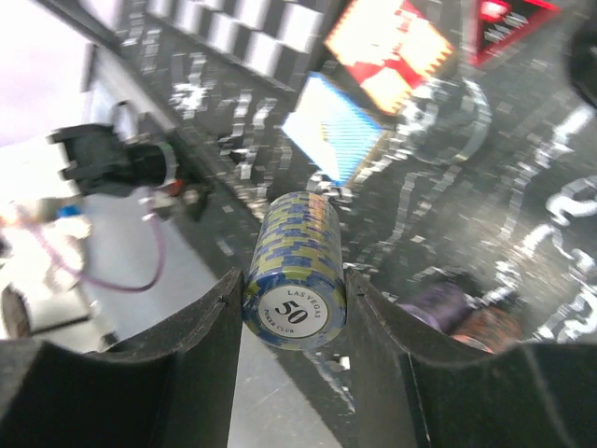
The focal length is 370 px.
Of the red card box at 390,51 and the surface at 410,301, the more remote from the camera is the surface at 410,301.
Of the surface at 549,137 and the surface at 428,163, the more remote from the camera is the surface at 428,163.
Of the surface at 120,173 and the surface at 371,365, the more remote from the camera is the surface at 120,173.
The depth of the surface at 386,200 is 0.330 m.
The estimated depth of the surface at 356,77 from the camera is 0.308 m.
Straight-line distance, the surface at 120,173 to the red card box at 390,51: 0.347 m.
